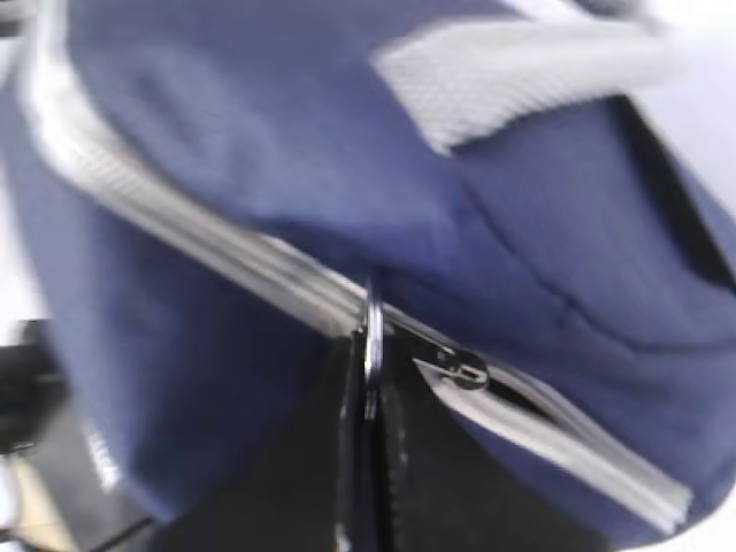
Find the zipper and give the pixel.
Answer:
(208, 246)

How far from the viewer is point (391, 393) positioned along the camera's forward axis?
0.303ft

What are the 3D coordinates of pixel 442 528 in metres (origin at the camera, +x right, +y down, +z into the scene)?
(0.007, 0.028, 0.058)

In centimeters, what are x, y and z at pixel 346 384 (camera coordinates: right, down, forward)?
(-0.4, 2.2, 9.5)

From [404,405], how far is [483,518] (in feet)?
0.095

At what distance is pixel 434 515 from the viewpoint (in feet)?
0.201

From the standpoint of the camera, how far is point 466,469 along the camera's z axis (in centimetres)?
7.2

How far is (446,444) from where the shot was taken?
0.078 metres

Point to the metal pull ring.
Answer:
[374,334]

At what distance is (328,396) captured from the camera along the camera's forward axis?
0.298 feet

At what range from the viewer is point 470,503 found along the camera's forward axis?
64 mm

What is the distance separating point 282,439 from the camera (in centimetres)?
8.0

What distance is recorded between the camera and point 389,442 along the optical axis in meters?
0.080
